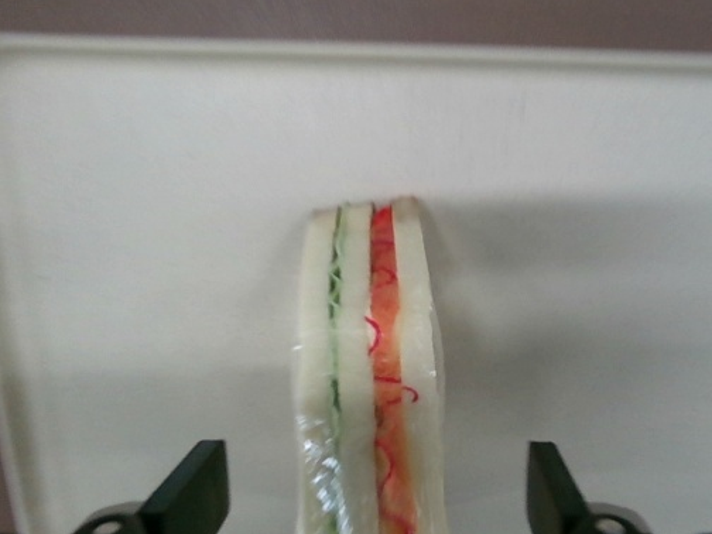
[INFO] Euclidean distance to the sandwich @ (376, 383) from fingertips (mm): 25
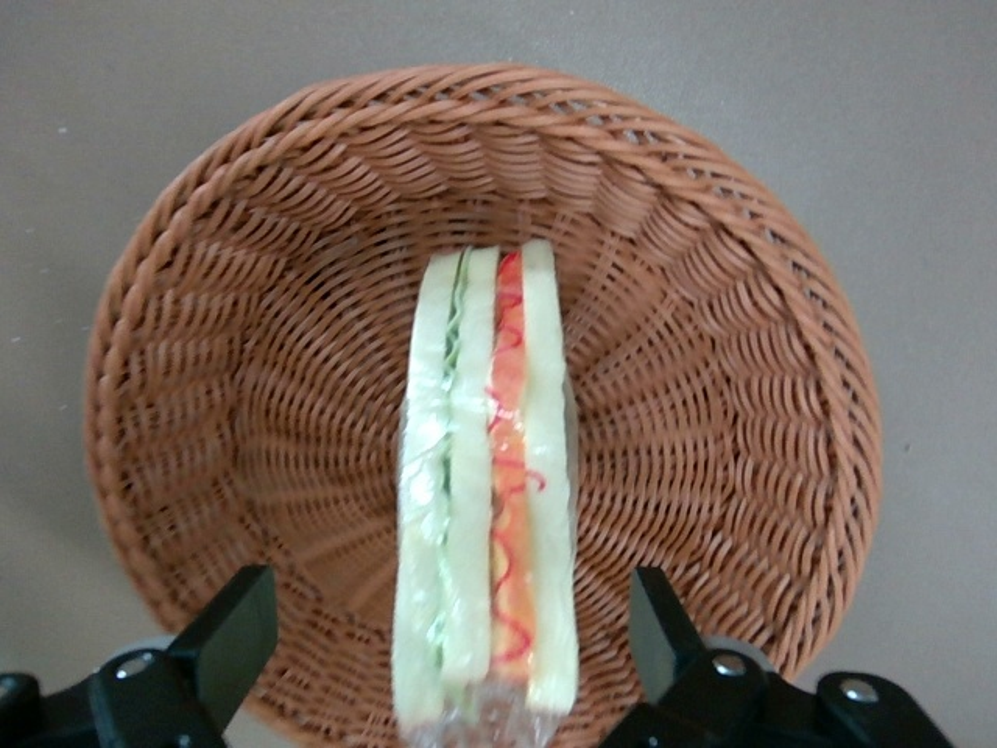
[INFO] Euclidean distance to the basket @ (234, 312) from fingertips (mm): 152
